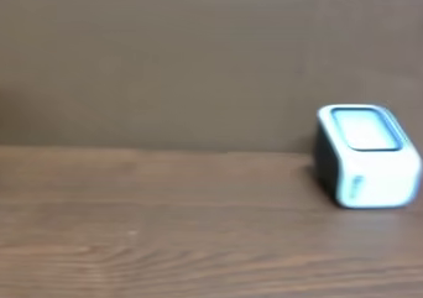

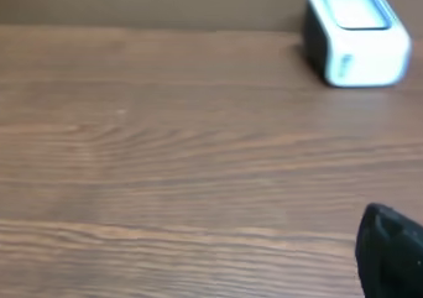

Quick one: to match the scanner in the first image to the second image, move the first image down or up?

up

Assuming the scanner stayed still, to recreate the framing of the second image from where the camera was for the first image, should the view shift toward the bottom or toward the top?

toward the bottom

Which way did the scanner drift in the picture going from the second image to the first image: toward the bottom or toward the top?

toward the bottom

